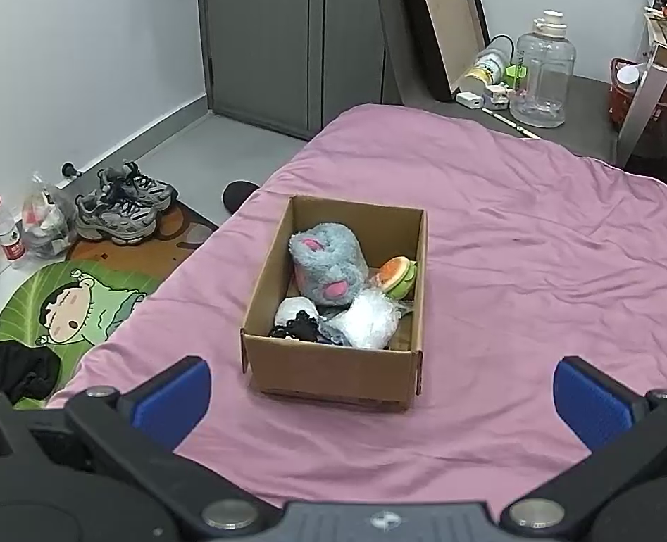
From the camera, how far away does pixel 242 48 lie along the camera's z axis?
169.5 centimetres

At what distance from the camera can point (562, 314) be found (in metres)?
0.563

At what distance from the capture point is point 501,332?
21.76 inches

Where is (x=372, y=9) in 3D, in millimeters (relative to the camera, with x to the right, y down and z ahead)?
(100, -750, 1373)

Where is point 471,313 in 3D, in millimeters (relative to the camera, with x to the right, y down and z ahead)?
(156, 49, 580)

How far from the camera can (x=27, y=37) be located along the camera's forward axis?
45.57 inches

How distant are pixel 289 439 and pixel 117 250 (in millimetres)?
1050

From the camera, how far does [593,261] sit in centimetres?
63.1

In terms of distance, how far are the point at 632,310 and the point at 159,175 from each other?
146.4 cm

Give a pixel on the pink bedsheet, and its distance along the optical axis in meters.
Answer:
(565, 274), 0.617 meters

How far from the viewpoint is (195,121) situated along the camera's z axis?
1881 millimetres

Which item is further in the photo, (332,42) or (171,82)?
(171,82)

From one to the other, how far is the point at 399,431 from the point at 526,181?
1.544ft

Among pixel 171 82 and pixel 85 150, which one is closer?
pixel 85 150

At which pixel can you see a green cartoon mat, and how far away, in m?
(65,309), 1.196 m

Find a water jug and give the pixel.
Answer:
(544,73)

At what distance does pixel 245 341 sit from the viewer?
1.483 ft

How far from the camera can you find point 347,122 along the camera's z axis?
893 millimetres

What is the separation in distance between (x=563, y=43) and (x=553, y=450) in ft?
2.563

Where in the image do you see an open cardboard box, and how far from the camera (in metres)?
[329, 376], 0.469 metres

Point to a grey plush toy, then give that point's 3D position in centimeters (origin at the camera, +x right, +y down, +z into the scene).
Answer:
[326,263], at (-0.7, -0.8, 54.6)

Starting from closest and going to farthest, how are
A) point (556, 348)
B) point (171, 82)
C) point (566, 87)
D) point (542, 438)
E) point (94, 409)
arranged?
point (94, 409), point (542, 438), point (556, 348), point (566, 87), point (171, 82)
